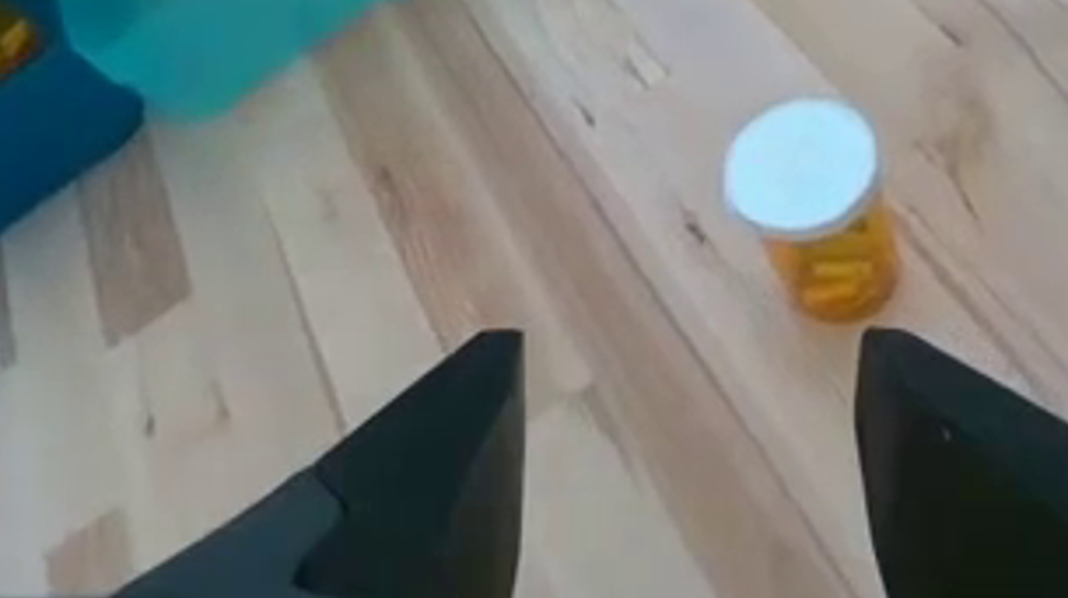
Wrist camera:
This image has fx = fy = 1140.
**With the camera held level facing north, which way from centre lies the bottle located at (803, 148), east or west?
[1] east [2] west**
1

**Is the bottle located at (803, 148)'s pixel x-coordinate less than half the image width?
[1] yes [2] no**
2

